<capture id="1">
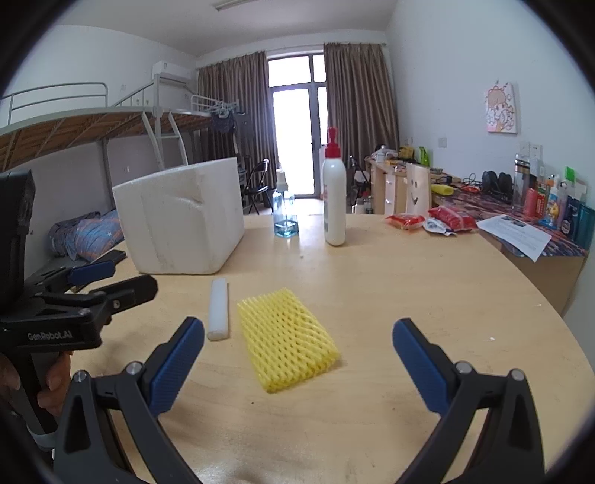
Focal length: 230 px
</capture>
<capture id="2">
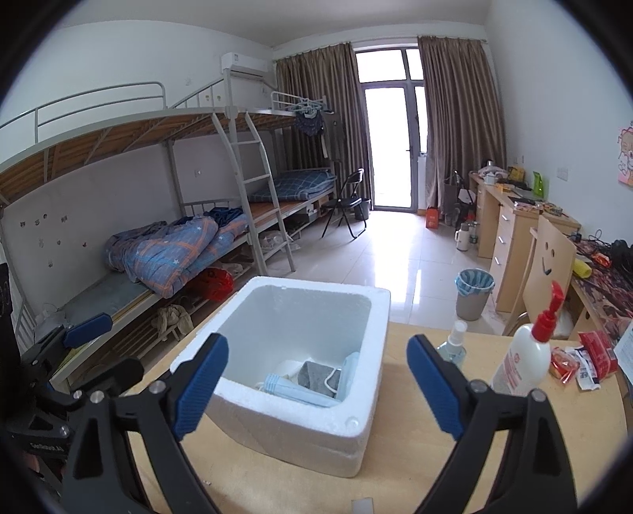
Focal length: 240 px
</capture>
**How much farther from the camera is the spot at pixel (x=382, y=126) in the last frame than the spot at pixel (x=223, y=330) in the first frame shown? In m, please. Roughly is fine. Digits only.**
2.80

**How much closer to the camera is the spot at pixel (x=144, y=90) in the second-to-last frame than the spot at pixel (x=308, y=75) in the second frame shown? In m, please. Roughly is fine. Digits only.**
0.89

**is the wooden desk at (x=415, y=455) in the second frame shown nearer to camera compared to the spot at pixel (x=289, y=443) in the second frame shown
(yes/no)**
No.

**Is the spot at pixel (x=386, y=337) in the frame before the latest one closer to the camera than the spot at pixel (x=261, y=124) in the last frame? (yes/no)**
Yes.

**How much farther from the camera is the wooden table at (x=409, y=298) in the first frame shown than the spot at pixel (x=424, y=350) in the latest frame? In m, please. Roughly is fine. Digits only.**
0.15

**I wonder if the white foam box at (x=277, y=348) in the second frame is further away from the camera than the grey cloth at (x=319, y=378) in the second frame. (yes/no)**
Yes.

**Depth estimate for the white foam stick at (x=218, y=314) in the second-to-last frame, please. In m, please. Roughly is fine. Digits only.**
0.23

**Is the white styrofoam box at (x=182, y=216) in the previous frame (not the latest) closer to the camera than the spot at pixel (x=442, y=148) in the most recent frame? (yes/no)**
Yes.

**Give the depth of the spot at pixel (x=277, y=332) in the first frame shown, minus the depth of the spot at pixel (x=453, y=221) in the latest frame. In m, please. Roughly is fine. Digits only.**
-2.54

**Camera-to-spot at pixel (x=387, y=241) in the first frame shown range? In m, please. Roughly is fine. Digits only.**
0.40

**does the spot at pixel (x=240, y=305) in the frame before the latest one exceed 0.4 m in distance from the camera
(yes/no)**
No.

